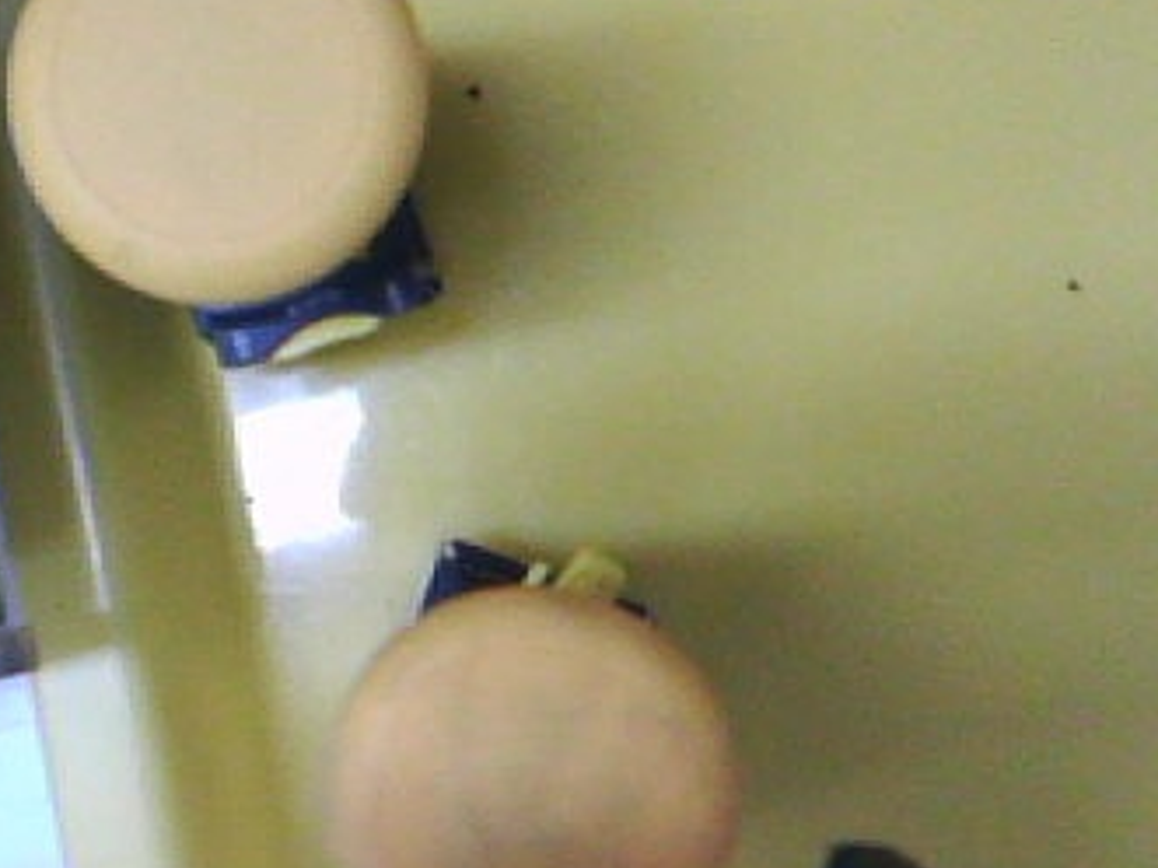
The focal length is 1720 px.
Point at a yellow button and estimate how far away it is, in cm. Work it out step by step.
Position in the image: (218, 54)
Edge pixels: (8, 91), (425, 91)
Size in the image = 425 − 8 = 417 px
Real size ≈ 3.8 cm
Distance from the camera = focal length × real size / size in the image = 1720 × 3.8 / 417 = 15.7 cm
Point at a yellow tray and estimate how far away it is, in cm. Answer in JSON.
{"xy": [956, 183], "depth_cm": 22.4}
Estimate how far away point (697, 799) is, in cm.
16.0
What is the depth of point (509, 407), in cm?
22.9
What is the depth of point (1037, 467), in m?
0.225
